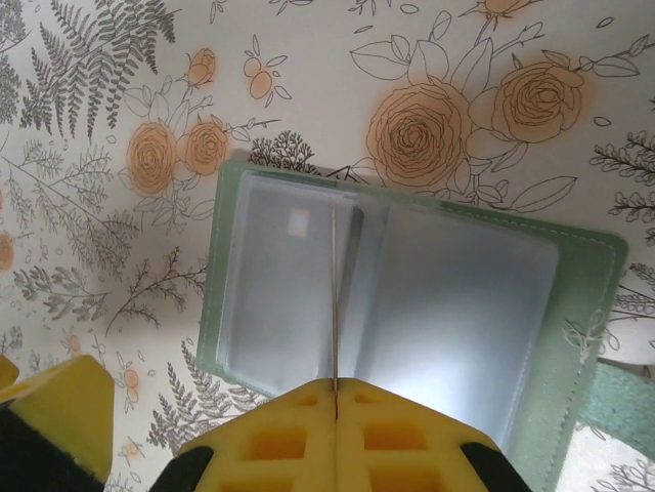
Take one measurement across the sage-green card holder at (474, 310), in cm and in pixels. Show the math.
Actual size ~ 16.7 cm
Opposite edges: (206, 288), (594, 366)
Apparent size = sqrt((594 - 206)**2 + (366 - 288)**2) = 396 px
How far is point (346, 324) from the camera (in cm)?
16.6
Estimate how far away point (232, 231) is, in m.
0.194
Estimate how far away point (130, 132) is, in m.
0.224
